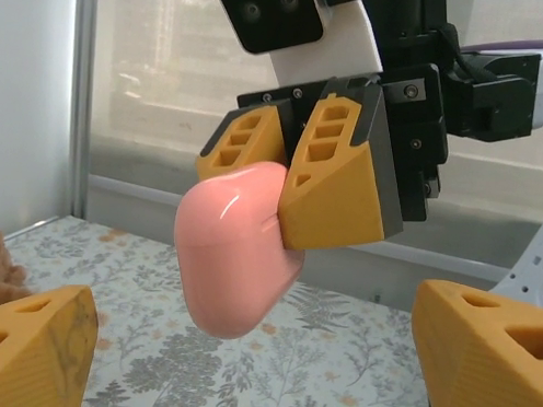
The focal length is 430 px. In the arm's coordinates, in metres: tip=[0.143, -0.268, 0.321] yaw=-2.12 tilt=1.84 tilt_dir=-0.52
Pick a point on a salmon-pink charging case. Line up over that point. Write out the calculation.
Salmon-pink charging case: at (239, 269)
Spot straight below the gripper: below the image
Offset right in the image: about -0.003 m
Offset up in the image: about 0.018 m
Image right, in the arm's axes = (cos(yaw), sin(yaw)) = (cos(-2.12), sin(-2.12)) = (-0.522, -0.853)
Image up, in the arm's axes = (-sin(yaw), cos(yaw)) = (0.853, -0.522)
Move = offset right * image right + offset up * image up = -0.003 * (-0.522, -0.853) + 0.018 * (0.853, -0.522) = (0.017, -0.007) m
New position = tip + move = (0.143, -0.268) + (0.017, -0.007) = (0.160, -0.275) m
Distance to move = sqrt(0.017^2 + (-0.007)^2) = 0.018 m
Lined up before the move (within 0.02 m)? 0.018 < 0.02, so yes
